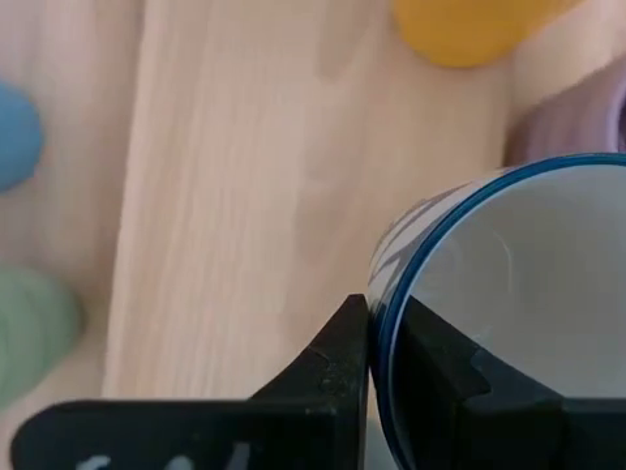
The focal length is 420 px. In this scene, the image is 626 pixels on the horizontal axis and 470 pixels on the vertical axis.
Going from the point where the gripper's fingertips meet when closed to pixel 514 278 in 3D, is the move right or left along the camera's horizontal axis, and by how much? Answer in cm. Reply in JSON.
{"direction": "right", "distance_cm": 4.9}

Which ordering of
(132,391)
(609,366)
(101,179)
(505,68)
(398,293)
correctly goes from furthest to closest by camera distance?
(101,179) > (132,391) > (505,68) > (609,366) > (398,293)

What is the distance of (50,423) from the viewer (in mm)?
37

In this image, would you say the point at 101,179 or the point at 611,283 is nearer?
the point at 611,283

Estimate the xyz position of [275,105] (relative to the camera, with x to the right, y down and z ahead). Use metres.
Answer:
(-0.019, -0.069, 0.227)

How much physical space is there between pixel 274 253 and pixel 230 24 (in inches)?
4.89

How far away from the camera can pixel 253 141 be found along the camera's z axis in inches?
9.00

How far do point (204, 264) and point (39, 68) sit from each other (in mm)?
177

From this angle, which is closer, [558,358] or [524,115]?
[558,358]

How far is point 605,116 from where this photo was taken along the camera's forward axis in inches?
6.24

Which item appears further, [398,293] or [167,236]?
[167,236]

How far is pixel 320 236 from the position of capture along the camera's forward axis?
0.228 metres

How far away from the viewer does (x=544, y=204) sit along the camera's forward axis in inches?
4.63

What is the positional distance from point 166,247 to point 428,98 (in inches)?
6.36

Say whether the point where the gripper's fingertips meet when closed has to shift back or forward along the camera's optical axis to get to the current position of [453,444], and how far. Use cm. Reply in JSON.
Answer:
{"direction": "back", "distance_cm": 4.5}

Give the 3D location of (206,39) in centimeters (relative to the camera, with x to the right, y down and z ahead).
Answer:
(-5.6, -10.4, 22.9)

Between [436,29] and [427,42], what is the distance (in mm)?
19

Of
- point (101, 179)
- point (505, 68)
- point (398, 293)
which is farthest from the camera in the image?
point (101, 179)

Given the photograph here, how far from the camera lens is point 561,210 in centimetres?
11.4

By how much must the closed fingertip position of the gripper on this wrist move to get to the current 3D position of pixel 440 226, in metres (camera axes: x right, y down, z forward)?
(0.008, -0.021, -0.021)

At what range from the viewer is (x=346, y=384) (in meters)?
0.062

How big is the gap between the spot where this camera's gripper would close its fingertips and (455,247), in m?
0.049

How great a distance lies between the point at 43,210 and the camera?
287mm

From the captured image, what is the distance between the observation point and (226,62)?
0.229m

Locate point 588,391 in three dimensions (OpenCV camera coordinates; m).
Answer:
(0.076, 0.043, 0.109)

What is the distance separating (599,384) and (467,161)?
136mm
